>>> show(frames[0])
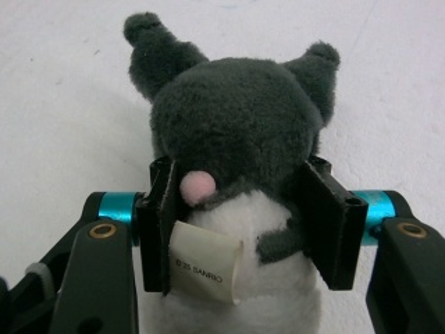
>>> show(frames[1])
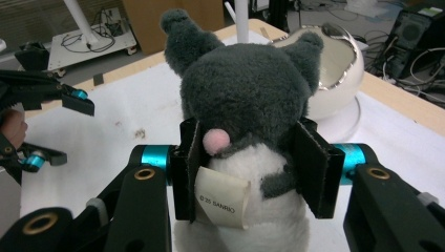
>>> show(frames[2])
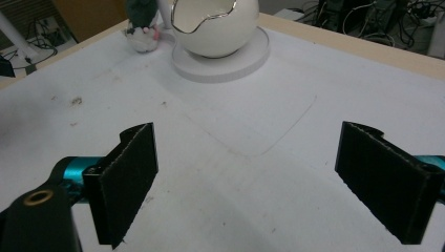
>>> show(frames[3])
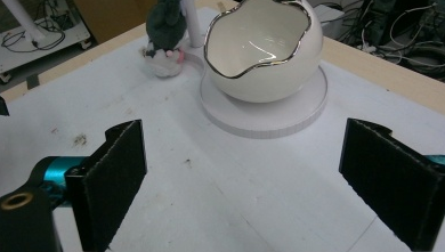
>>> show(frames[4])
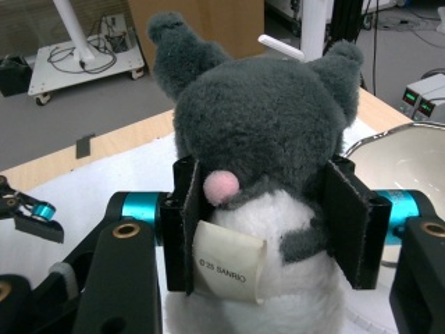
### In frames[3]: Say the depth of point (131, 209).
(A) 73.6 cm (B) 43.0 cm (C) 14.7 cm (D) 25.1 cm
(D) 25.1 cm

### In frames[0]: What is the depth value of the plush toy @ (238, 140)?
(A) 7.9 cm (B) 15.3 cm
(A) 7.9 cm

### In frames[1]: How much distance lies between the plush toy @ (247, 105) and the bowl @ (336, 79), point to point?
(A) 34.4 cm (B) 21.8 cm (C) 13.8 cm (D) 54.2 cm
(B) 21.8 cm

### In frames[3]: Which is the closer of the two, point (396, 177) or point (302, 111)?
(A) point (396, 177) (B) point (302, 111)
(A) point (396, 177)

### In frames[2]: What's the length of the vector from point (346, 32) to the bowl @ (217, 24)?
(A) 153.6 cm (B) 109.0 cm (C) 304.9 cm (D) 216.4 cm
(A) 153.6 cm

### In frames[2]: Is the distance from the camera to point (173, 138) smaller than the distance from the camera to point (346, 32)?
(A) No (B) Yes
(B) Yes

